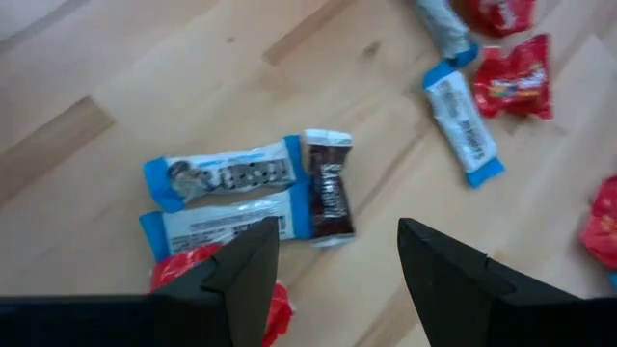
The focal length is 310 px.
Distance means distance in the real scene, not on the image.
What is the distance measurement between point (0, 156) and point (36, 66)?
0.053m

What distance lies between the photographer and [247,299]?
0.070 m

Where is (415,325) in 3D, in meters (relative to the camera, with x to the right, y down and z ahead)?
(0.070, 0.100, 0.208)

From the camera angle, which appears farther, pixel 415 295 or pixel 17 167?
pixel 17 167

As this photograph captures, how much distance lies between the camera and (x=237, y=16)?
0.207 meters

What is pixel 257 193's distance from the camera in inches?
7.52

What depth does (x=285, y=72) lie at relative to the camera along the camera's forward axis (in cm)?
21.0

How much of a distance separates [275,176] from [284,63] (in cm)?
8.0

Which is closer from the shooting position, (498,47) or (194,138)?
(194,138)

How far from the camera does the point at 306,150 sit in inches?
7.88

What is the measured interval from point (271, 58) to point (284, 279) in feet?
0.471

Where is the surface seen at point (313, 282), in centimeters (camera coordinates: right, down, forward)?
(0.2, 6.6, 19.5)

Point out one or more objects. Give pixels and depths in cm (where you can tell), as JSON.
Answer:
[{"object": "dark brown bar", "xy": [329, 188], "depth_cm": 19.3}, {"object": "red packet", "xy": [181, 264]}]

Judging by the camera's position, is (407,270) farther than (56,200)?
No

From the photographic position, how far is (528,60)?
0.244 meters

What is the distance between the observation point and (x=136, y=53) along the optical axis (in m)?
0.188

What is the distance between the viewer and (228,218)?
175 millimetres

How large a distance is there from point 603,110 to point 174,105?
1.195ft
